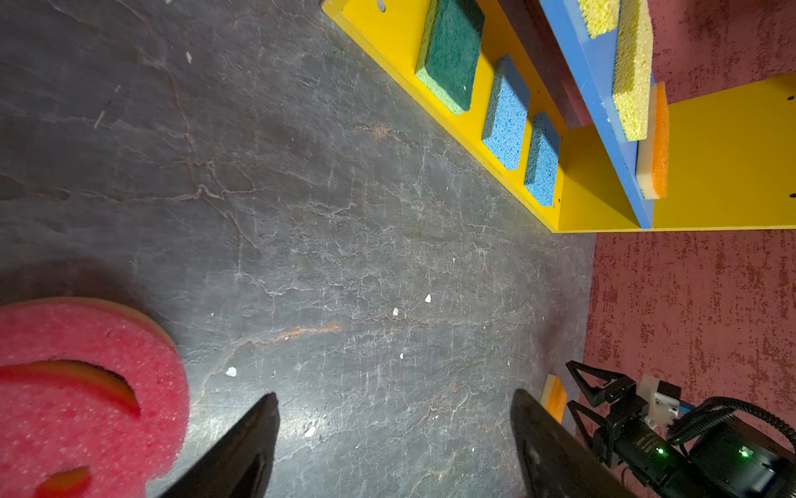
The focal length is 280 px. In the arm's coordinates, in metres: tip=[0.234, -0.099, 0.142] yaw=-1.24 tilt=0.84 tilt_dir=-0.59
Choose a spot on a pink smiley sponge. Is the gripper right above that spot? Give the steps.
Pink smiley sponge: pixel (64, 344)
Spot straight below the gripper: (262, 326)
Offset right in the image: about -0.086 m
Offset up in the image: about 0.015 m, after correcting for the viewing angle (in raw pixels, the point is below the landing spot)
Image right, in the arm's axes = (cos(yaw), sin(yaw)) = (cos(-1.24), sin(-1.24)) = (0.325, -0.946)
Image up, in the arm's axes = (-sin(yaw), cos(yaw)) = (0.946, 0.325)
Move = offset right * image right + offset up * image up = -0.086 * (0.325, -0.946) + 0.015 * (0.946, 0.325) = (-0.014, 0.086) m
Goal = tip + move = (0.234, -0.099) + (-0.014, 0.086) = (0.220, -0.013) m
Distance to move = sqrt((-0.014)^2 + 0.086^2) = 0.087 m
Lined up (within 0.02 m)? 0.087 >= 0.02, so no
